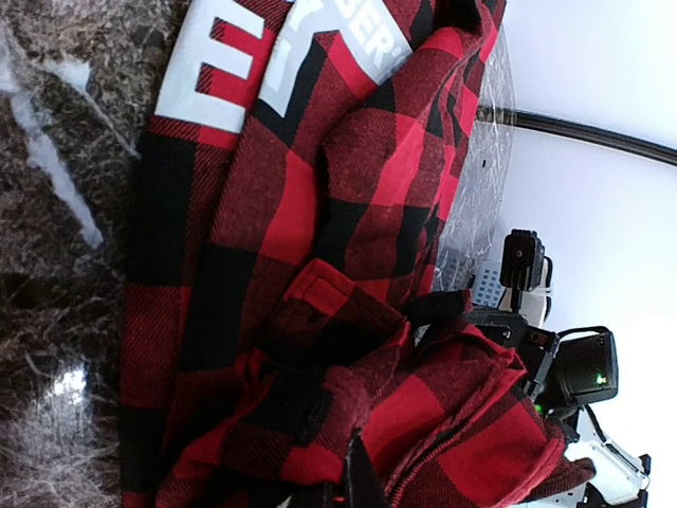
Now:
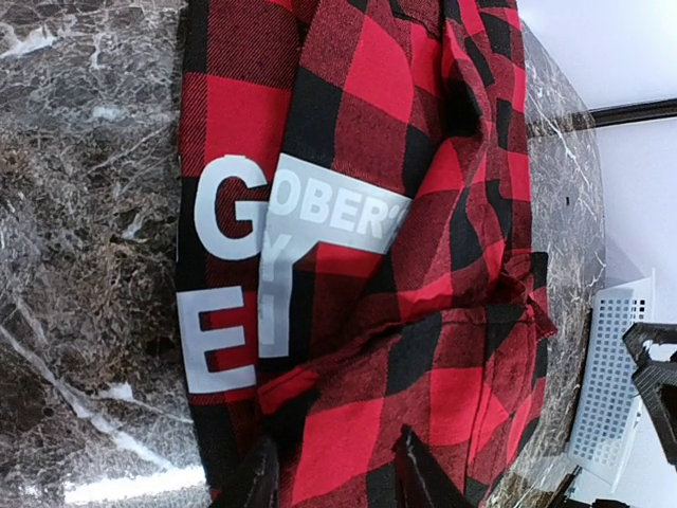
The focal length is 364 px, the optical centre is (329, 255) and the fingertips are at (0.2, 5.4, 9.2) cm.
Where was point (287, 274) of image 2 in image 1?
[307, 37]
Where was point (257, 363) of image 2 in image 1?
[250, 108]
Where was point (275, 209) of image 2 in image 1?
out of view
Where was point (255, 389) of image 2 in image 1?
[237, 140]
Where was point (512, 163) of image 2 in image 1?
[465, 97]
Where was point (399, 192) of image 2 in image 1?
[406, 37]
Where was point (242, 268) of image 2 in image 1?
[273, 3]
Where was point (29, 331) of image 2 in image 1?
out of view
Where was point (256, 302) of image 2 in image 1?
[274, 41]
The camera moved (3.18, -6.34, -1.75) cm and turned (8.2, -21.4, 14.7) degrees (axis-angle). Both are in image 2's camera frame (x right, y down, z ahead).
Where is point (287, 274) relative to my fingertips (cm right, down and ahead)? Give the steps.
Match in image 1: (307, 37)
Lens distortion: too large to triangulate
Depth ≈ 12.8 cm
Right of the camera = (x - centre x) * depth / focal length = (287 - 329) * 12.8 / 364 = -1.5 cm
Down from the camera = (y - centre y) * depth / focal length = (274 - 255) * 12.8 / 364 = 0.7 cm
Offset = (right, down, depth) - fingertips = (-1.5, 0.7, 12.8) - (0.2, 5.4, 9.2) = (-1.7, -4.7, 3.6) cm
Between the fingers? no
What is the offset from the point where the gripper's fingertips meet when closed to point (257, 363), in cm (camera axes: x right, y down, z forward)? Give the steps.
Match in image 1: (250, 108)
Lens distortion: small
Without the rotation = (250, 108) rotated by (-8.2, 21.4, -14.7) degrees = (361, 175)
Shift in y = 175 - 363 = -188 px
Pixels from centre = 175 - 255 = -80 px
Depth = (focal length * move down - pixels from centre * move ahead) / shift = (364 * (-6.34) - (-80) * (-1.75)) / (-188) = (-2307.76 - 140) / (-188) = -2447.76 / (-188) = 13.0 cm
Right of the camera ≈ -2.7 cm
Down from the camera ≈ 4.0 cm
Offset = (right, down, depth) - fingertips = (-2.7, 4.0, 13.0) - (0.2, 5.4, 9.2) = (-2.9, -1.4, 3.8) cm
Between the fingers? no
